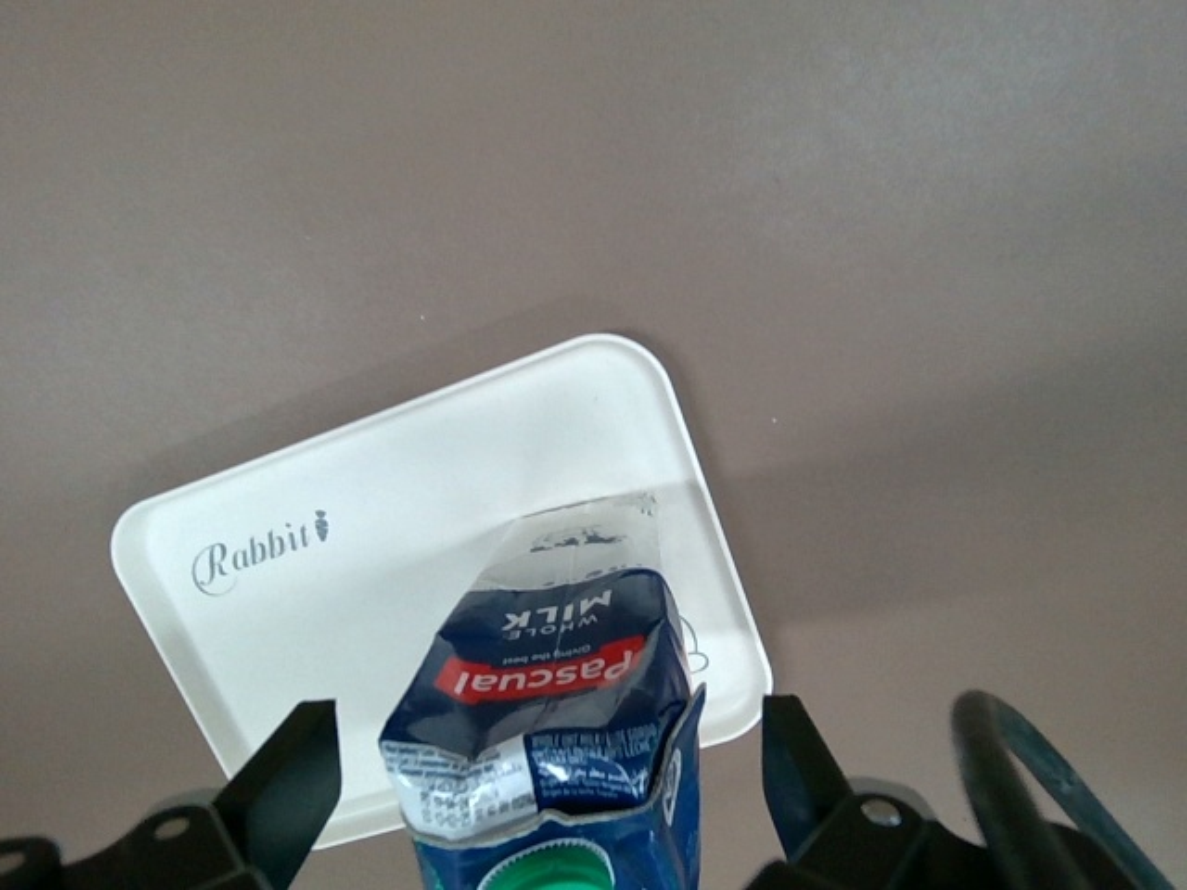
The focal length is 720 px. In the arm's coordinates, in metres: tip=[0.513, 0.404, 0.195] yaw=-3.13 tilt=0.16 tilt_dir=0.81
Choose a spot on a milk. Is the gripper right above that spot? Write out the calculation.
Milk: pixel (559, 712)
Going straight down, the gripper lands at: (550, 709)
Offset right in the image ~ 0.002 m
Offset up in the image ~ -0.001 m
Image right, in the arm's axes = (cos(yaw), sin(yaw)) = (cos(-3.13), sin(-3.13)) = (-1.000, -0.012)
Image up, in the arm's axes = (-sin(yaw), cos(yaw)) = (0.012, -1.000)
Move = offset right * image right + offset up * image up = 0.002 * (-1.000, -0.012) + (-0.001) * (0.012, -1.000) = (-0.002, 0.001) m
Goal = tip + move = (0.513, 0.404) + (-0.002, 0.001) = (0.511, 0.405) m
Length of the move = sqrt((-0.002)**2 + 0.001**2) = 0.002 m
Lined up (within 0.02 m)? 0.002 < 0.02, so yes
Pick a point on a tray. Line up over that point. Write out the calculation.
Tray: pixel (371, 538)
Going straight down, the gripper lands at: (550, 709)
Offset right in the image ~ -0.122 m
Offset up in the image ~ -0.030 m (measured in the arm's xy plane; from this camera angle, the point appears above the landing spot)
Image right, in the arm's axes = (cos(yaw), sin(yaw)) = (cos(-3.13), sin(-3.13)) = (-1.000, -0.012)
Image up, in the arm's axes = (-sin(yaw), cos(yaw)) = (0.012, -1.000)
Move = offset right * image right + offset up * image up = -0.122 * (-1.000, -0.012) + (-0.030) * (0.012, -1.000) = (0.122, 0.031) m
Goal = tip + move = (0.513, 0.404) + (0.122, 0.031) = (0.635, 0.435) m
Length of the move = sqrt(0.122**2 + 0.031**2) = 0.126 m
Already lined up (within 0.02 m)? 0.126 >= 0.02, so no
